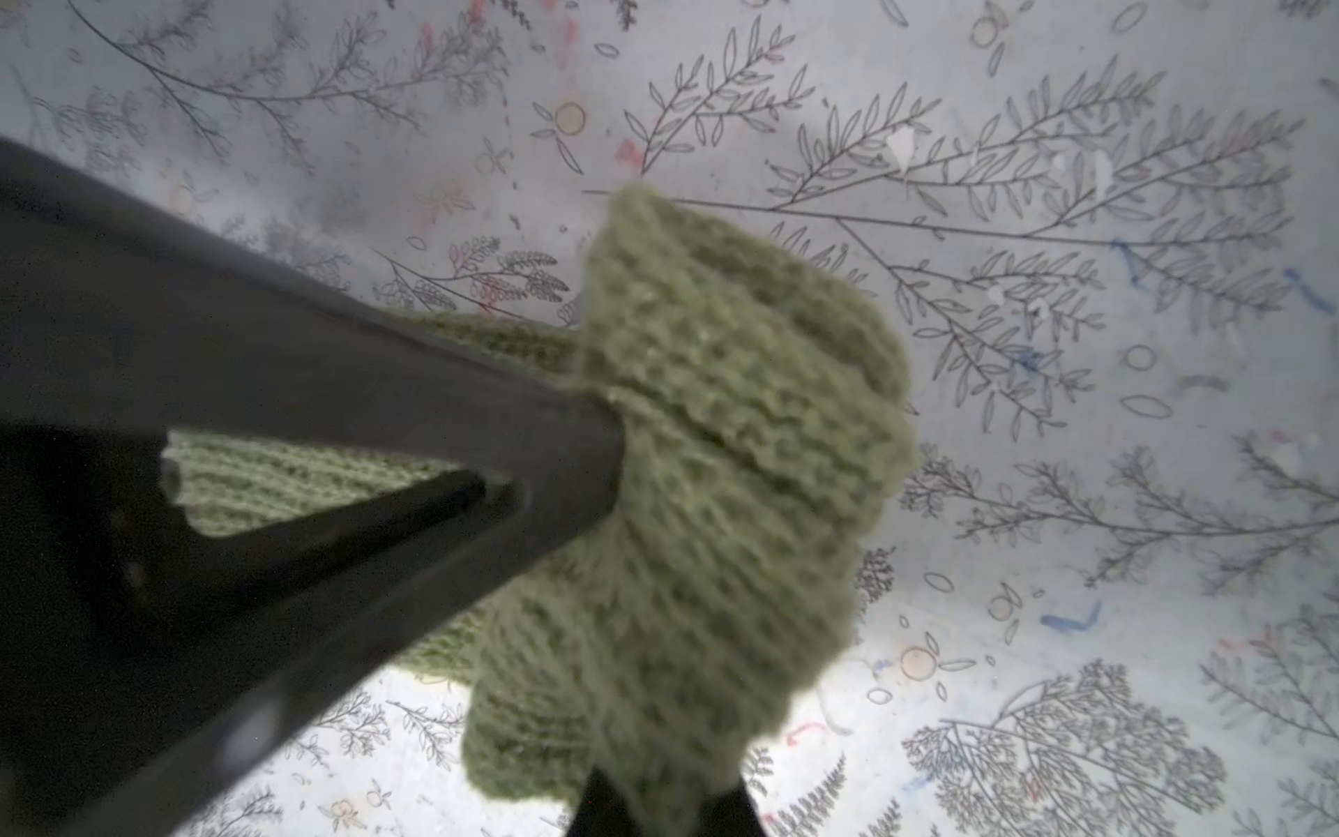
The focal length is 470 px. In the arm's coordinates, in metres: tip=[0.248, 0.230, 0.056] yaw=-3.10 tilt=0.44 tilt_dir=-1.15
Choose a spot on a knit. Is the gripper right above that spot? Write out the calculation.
Knit: at (639, 655)
Where the gripper would land: (691, 593)
Gap right in the image ≈ 0.002 m
Gap up in the image ≈ 0.025 m (measured in the arm's xy plane; from this camera angle, the point appears below the landing spot)
Image right, in the arm's axes = (cos(yaw), sin(yaw)) = (cos(-3.10), sin(-3.10)) = (-0.999, -0.042)
Image up, in the arm's axes = (-sin(yaw), cos(yaw)) = (0.042, -0.999)
Move = gap right * image right + gap up * image up = 0.002 * (-0.999, -0.042) + 0.025 * (0.042, -0.999) = (-0.001, -0.025) m
New position = tip + move = (0.248, 0.230) + (-0.001, -0.025) = (0.247, 0.205) m
Distance to move = sqrt((-0.001)^2 + (-0.025)^2) = 0.025 m
Lined up (within 0.02 m)? 0.025 >= 0.02, so no
